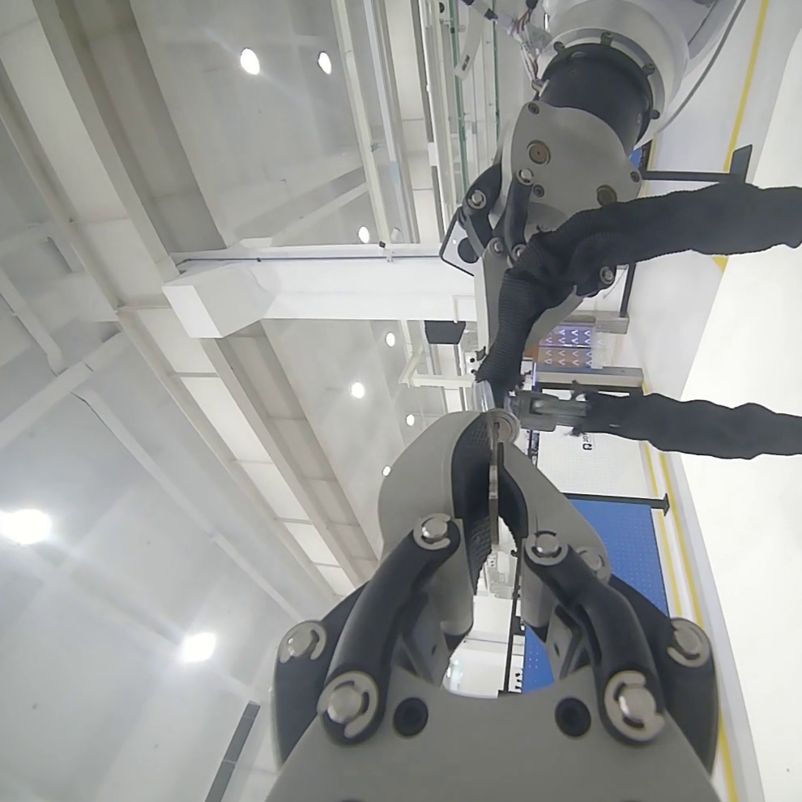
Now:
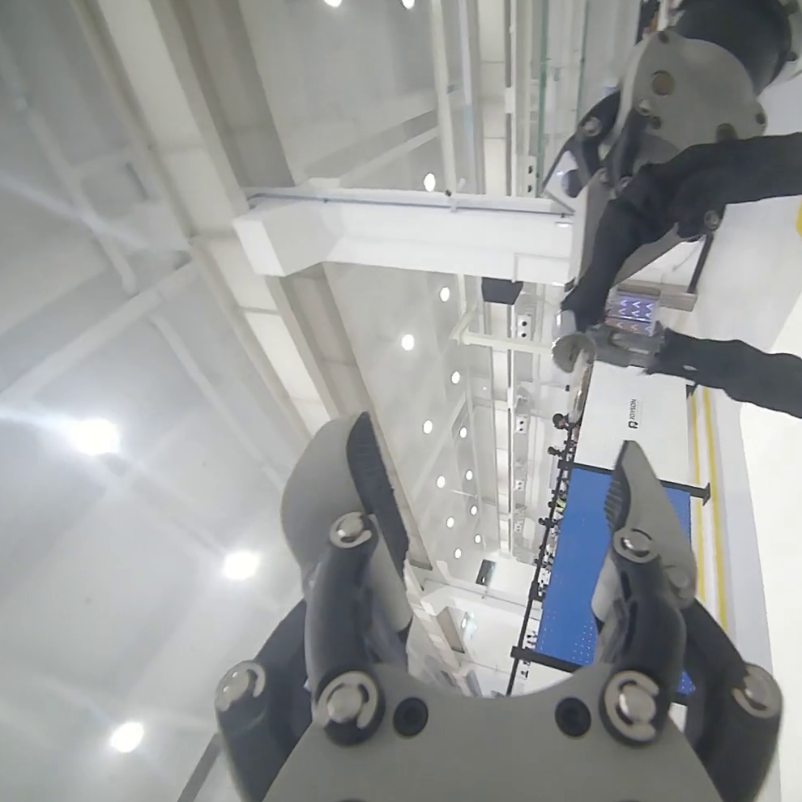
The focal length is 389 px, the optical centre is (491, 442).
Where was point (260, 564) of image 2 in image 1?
[219, 642]
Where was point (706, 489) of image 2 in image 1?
[665, 500]
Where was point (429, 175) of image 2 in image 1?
[363, 228]
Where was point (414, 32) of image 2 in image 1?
[336, 95]
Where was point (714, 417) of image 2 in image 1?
hidden
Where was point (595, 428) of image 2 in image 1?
[553, 453]
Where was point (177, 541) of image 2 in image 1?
[125, 630]
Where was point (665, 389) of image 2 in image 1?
hidden
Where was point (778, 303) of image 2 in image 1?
[701, 318]
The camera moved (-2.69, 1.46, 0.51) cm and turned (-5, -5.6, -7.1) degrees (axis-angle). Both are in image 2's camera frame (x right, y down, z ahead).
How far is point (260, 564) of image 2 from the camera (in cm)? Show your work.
Match in image 1: (219, 642)
Lens distortion: too large to triangulate
Estimated depth ≈ 414.1 cm
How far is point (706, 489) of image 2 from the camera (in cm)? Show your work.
Match in image 1: (665, 500)
Lens distortion: small
Corrected for the turn = (665, 500) rotated by (5, 5.6, 7.1) degrees = (703, 492)
Parallax in x = 703 − 706 = -3 px, too small to triangulate
Estimated depth ≈ 288.8 cm
